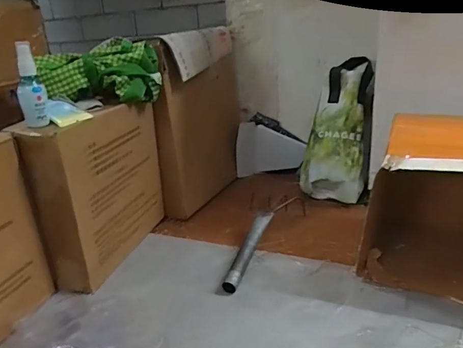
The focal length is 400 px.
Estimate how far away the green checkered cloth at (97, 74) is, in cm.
70.8
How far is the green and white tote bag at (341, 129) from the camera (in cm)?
87.3
